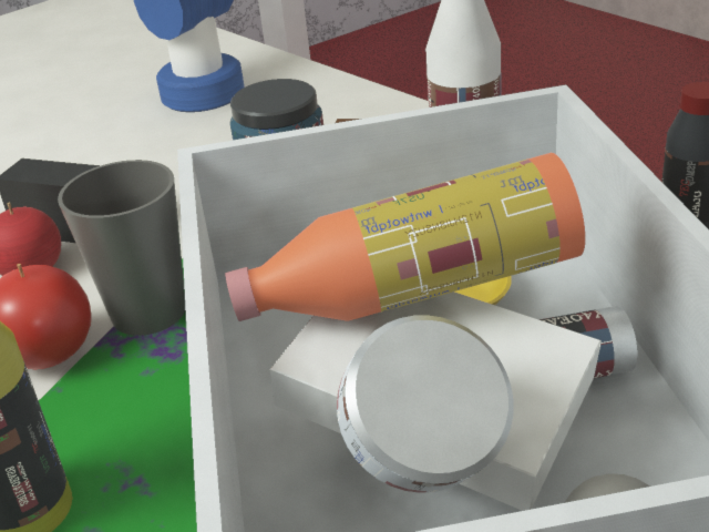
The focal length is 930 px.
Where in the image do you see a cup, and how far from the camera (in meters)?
(130, 242), 0.647 meters

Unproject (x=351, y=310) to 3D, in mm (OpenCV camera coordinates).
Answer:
(-2, 26, 532)

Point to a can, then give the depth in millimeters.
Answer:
(424, 403), 456 millimeters

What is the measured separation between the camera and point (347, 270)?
20.45 inches

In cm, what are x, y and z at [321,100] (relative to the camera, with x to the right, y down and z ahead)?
(-3.6, -18.4, 103.8)

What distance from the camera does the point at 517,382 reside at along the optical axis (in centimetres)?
52.2

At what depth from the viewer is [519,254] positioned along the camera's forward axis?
531 mm

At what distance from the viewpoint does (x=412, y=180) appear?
28.75 inches

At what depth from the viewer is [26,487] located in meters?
0.524

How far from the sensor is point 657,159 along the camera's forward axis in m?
2.547

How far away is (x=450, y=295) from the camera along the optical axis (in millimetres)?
577

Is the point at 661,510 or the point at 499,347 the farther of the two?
the point at 499,347

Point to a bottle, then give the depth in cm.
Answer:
(697, 151), 70.4 cm

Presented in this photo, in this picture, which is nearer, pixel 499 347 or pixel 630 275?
pixel 499 347

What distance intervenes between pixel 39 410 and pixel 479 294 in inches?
12.94

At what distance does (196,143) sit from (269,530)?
0.536 m

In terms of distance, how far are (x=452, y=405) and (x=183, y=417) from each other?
0.235 m

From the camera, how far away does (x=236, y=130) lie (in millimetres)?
784

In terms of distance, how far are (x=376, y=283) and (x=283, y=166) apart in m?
0.210
